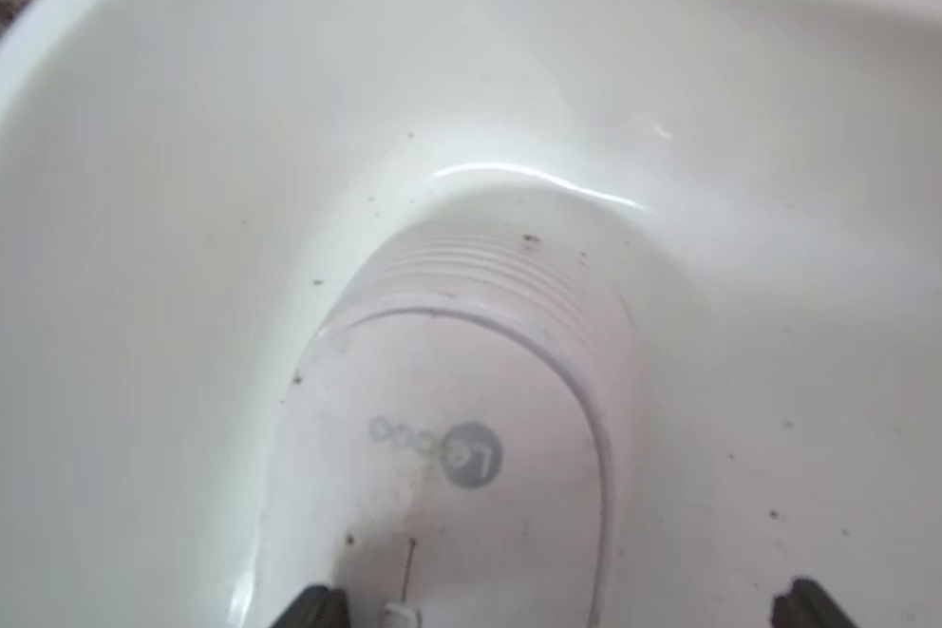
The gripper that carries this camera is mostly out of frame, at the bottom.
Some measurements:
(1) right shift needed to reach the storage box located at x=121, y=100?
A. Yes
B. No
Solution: B.
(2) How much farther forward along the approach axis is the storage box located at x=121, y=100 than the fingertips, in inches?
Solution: 0.6 in
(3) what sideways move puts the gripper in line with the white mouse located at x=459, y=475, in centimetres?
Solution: Left 1.4 cm
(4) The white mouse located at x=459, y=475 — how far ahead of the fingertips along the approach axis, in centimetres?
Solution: 0.8 cm
